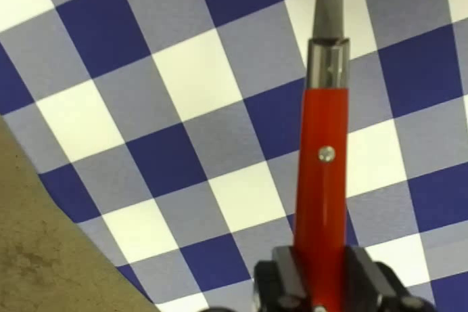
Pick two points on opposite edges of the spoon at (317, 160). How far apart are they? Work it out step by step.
Physical size ≈ 1.5 cm
Endpoints: (298, 160), (346, 161)
Apparent size = √((346 - 298)² + (161 - 160)²) = 48 px
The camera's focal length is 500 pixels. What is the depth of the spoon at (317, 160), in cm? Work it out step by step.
Distance = focal length · physical size / apparent size = 500 · 1.5 / 48 = 15.6 cm
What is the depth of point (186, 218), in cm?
34.9
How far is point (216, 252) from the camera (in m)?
0.362
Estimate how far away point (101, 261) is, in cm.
127.9
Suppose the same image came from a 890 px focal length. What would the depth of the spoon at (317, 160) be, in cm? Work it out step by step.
Distance = focal length · physical size / apparent size = 890 · 1.5 / 48 = 27.8 cm
